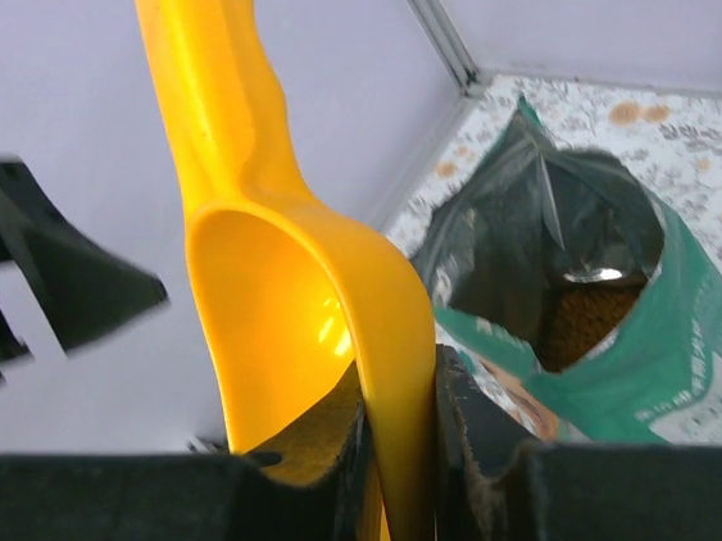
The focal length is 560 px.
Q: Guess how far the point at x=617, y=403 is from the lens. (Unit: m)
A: It's roughly 0.226 meters from the lens.
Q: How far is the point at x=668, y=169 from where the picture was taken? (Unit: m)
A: Approximately 0.627 meters.
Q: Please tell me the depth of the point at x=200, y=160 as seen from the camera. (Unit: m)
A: Around 0.122 meters.
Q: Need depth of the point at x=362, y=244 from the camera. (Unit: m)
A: Roughly 0.116 meters from the viewpoint.
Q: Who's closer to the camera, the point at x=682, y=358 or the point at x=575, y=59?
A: Should be the point at x=682, y=358.
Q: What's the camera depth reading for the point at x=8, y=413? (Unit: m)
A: I'd say 0.668 meters.
